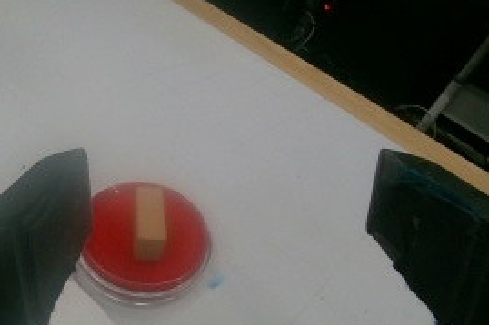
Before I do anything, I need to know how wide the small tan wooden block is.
16mm
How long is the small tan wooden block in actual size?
40mm
